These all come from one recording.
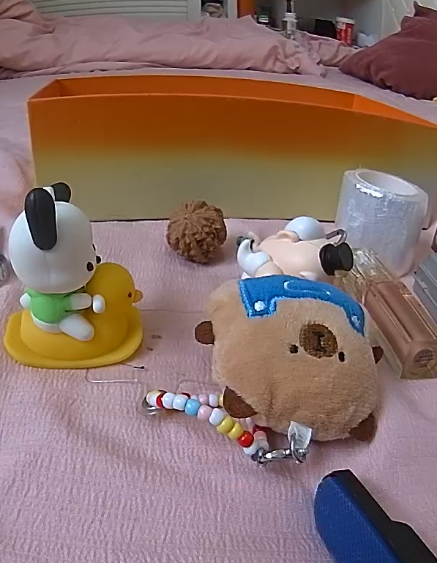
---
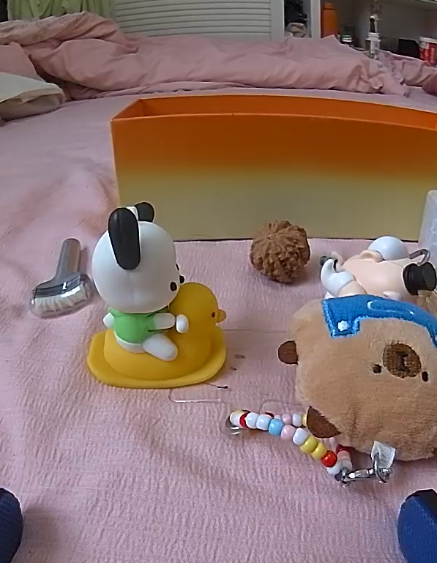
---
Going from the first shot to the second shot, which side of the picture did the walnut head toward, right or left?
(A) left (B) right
(B) right
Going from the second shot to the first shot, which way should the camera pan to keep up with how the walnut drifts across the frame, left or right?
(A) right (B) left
(B) left
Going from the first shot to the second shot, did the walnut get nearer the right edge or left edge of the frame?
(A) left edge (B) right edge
(B) right edge
